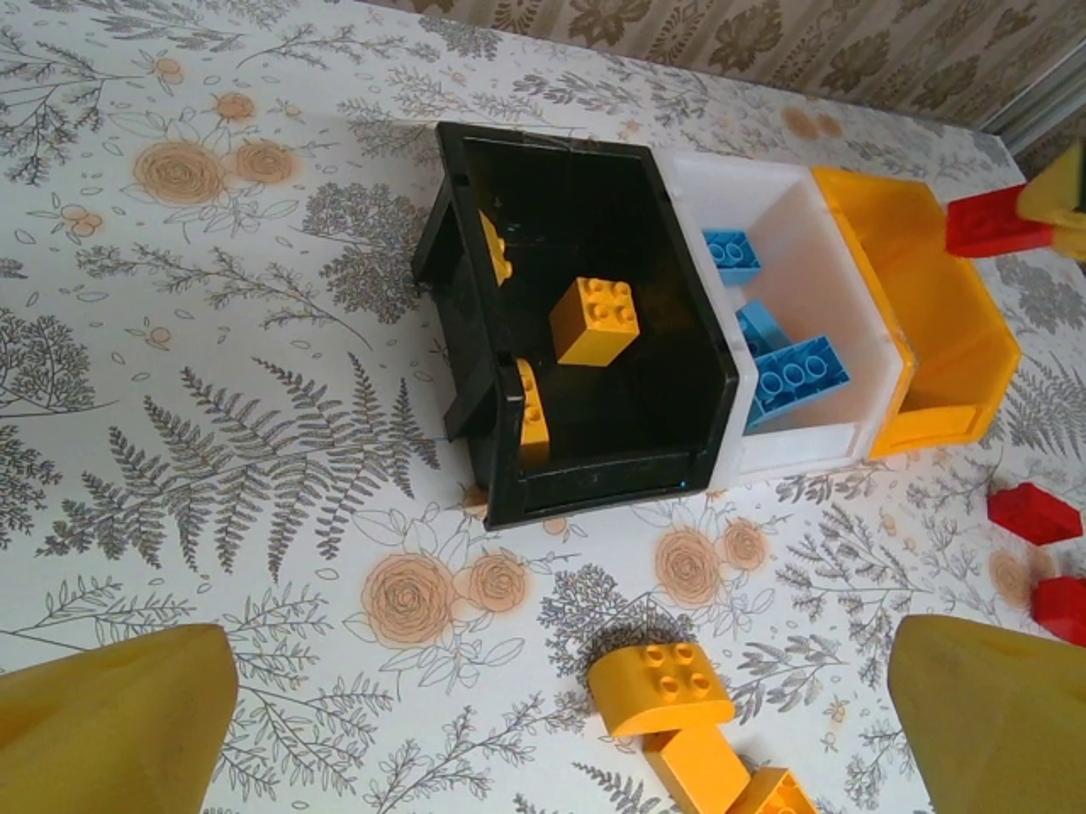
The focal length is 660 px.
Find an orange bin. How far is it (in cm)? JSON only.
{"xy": [959, 351], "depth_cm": 44.5}
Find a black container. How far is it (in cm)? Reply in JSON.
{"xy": [579, 207], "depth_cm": 37.0}
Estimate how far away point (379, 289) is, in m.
0.345
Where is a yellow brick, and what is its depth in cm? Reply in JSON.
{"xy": [594, 317], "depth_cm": 33.8}
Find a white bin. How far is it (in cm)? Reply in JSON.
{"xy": [811, 289], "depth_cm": 40.3}
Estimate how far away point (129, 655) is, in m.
0.081
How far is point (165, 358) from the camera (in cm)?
28.8
